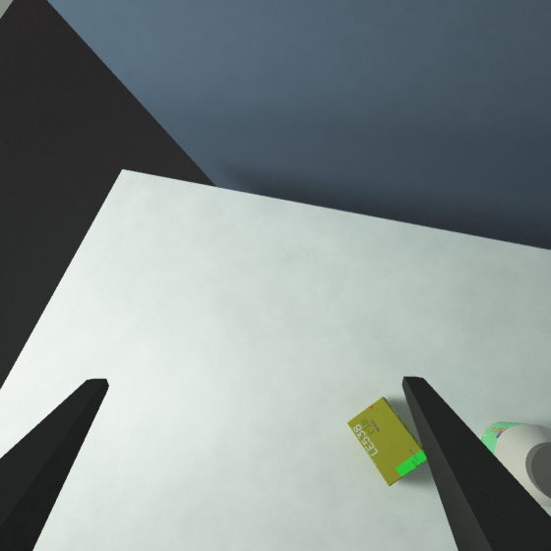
est. distance the bottle located at (523, 455) to pixel (75, 295): 0.62 m.
the box located at (388, 441) / pixel (250, 327) distance: 0.20 m.
pixel (250, 327) camera range: 0.45 m.
pixel (99, 440) depth from viewpoint: 0.48 m.
lens-to-box located at (388, 441) distance: 0.32 m.
depth of the bottle located at (523, 455): 0.21 m.
range offset pixel (75, 295) behind pixel (404, 18): 0.26 m.
depth to pixel (491, 114): 0.39 m.
